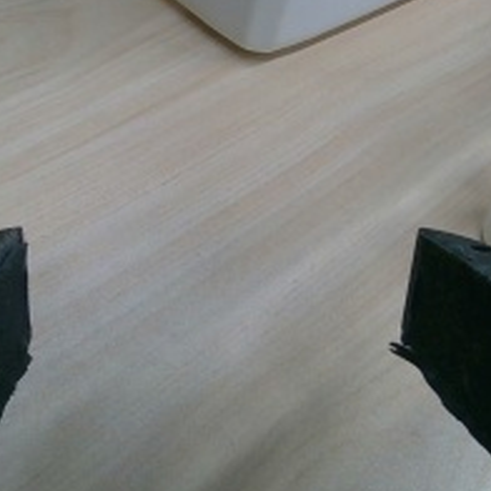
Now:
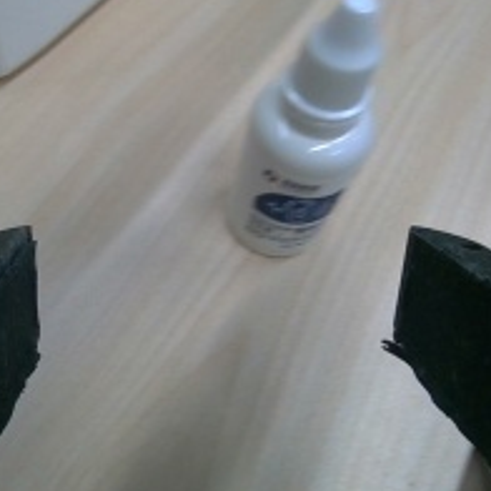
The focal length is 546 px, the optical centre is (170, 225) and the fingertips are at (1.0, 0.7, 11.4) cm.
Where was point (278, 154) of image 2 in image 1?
out of view
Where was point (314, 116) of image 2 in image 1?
out of view
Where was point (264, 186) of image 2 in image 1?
out of view
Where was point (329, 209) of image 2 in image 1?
out of view
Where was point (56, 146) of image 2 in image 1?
[306, 125]
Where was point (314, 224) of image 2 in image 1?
out of view
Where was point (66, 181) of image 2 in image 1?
[312, 158]
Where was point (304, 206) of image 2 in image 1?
out of view
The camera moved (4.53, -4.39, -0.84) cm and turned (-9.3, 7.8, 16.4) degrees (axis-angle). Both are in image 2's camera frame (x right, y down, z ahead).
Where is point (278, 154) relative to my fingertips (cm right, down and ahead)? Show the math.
Same point in image 1: out of view, so can't triangulate
Estimated depth ≈ 12.9 cm
Right of the camera = (x - centre x) · depth / focal length = (278 - 170) · 12.9 / 546 = 2.6 cm
Down from the camera = (y - centre y) · depth / focal length = (154 - 225) · 12.9 / 546 = -1.7 cm
Offset = (right, down, depth) - fingertips = (2.6, -1.7, 12.9) - (1.0, 0.7, 11.4) = (1.6, -2.4, 1.5) cm
Between the fingers? no
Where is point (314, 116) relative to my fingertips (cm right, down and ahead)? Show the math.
Same point in image 1: out of view, so can't triangulate
Estimated depth ≈ 11.9 cm
Right of the camera = (x - centre x) · depth / focal length = (314 - 170) · 11.9 / 546 = 3.1 cm
Down from the camera = (y - centre y) · depth / focal length = (116 - 225) · 11.9 / 546 = -2.4 cm
Offset = (right, down, depth) - fingertips = (3.1, -2.4, 11.9) - (1.0, 0.7, 11.4) = (2.1, -3.1, 0.5) cm
Between the fingers? no
